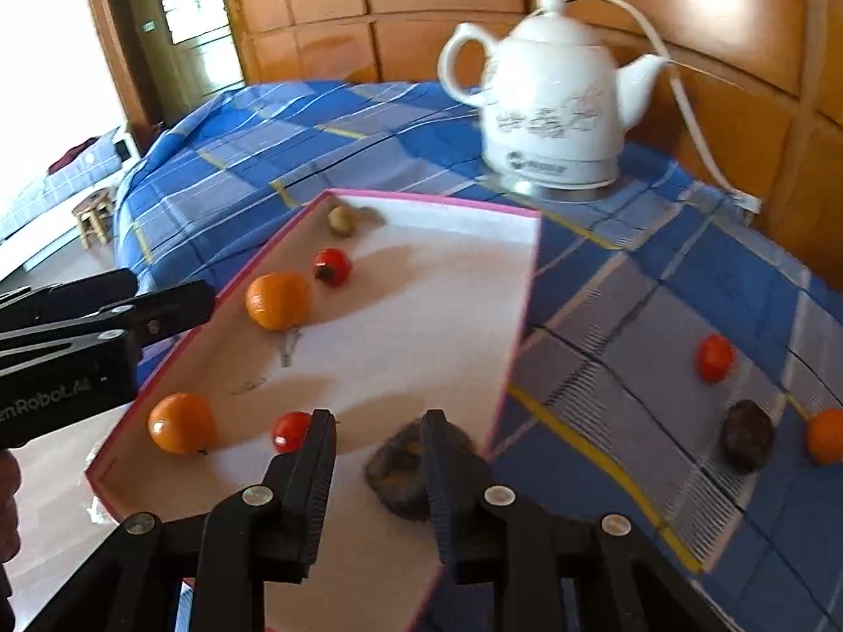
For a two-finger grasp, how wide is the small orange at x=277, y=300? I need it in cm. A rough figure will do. 4 cm
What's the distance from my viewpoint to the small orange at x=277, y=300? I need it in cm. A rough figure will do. 24 cm
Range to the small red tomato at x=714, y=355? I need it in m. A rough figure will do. 0.17 m
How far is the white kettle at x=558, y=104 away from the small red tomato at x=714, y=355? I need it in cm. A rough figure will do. 23 cm
